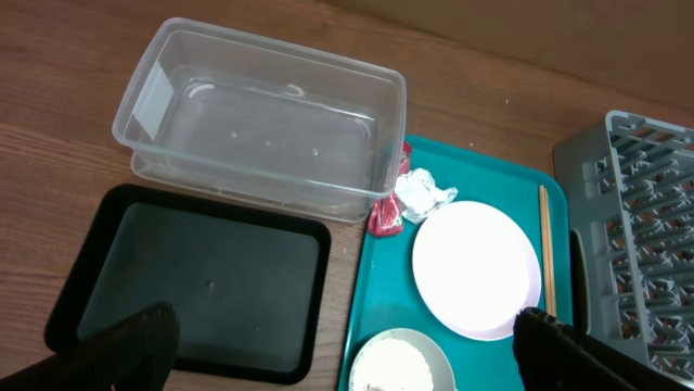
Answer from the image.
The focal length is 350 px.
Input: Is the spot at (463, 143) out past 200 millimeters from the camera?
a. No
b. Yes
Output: b
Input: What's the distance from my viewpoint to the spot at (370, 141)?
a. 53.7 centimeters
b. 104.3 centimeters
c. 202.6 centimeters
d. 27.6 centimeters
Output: a
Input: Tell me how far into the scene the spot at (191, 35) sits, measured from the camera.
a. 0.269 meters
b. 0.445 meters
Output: b
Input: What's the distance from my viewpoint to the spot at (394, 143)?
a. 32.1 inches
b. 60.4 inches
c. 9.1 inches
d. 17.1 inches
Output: d
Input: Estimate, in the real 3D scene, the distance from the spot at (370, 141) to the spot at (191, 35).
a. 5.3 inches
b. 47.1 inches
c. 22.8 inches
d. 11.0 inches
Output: d
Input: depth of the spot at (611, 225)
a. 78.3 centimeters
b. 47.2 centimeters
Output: b
